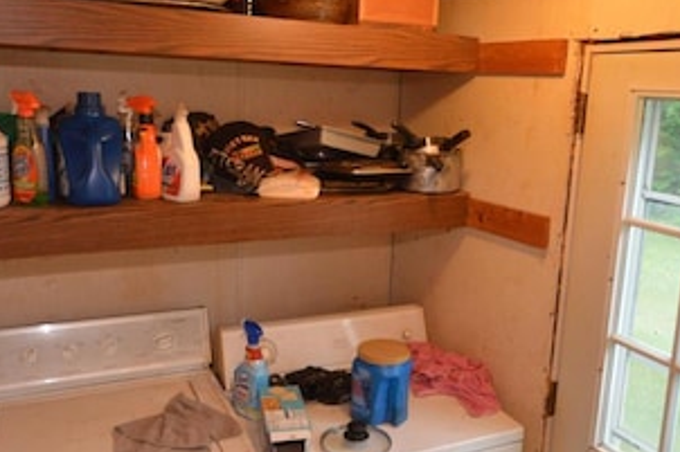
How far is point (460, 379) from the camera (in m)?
1.848
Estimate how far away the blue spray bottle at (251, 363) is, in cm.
167.3
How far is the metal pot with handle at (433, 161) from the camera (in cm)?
181.6
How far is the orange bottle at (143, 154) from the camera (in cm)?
148.3
